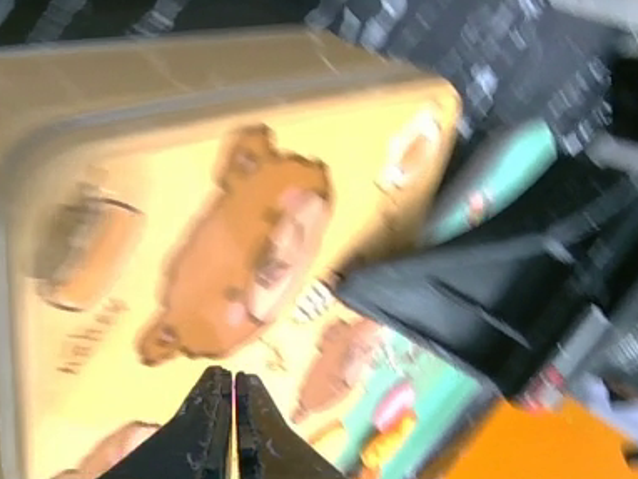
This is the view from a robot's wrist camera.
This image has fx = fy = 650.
How far off is the point at (364, 449) from whoever took this picture?
1) 0.564m
2) 0.880m
=> 1)
Need the farther of the point at (29, 87) and the point at (513, 142) from the camera.
1) the point at (29, 87)
2) the point at (513, 142)
=> 2)
the point at (102, 429) further from lens than the point at (523, 394)
1) No
2) Yes
=> 1)
Need depth of the point at (420, 217) from the camera.
1) 0.482m
2) 0.103m
3) 0.172m
4) 0.288m
=> 4)
